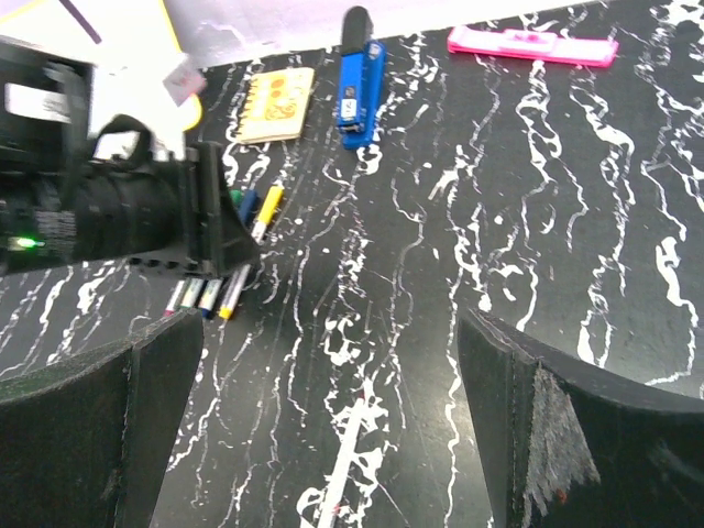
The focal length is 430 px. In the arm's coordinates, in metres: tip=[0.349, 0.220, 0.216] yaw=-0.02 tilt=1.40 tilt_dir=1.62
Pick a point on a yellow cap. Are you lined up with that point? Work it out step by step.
Yellow cap: pixel (275, 193)
Going straight down, the gripper lands at: (430, 414)
Error right in the picture ≈ -0.135 m
Error up in the picture ≈ 0.224 m
Picture right, in the arm's axes = (cos(yaw), sin(yaw)) = (cos(-0.02), sin(-0.02)) = (1.000, -0.020)
Picture up, in the arm's axes = (-sin(yaw), cos(yaw)) = (0.020, 1.000)
Move = error right * picture right + error up * picture up = -0.135 * (1.000, -0.020) + 0.224 * (0.020, 1.000) = (-0.131, 0.227) m
New position = tip + move = (0.349, 0.220) + (-0.131, 0.227) = (0.218, 0.447) m
Length of the move = sqrt((-0.131)^2 + 0.227^2) = 0.262 m
Lined up (within 0.02 m)? 0.262 >= 0.02, so no
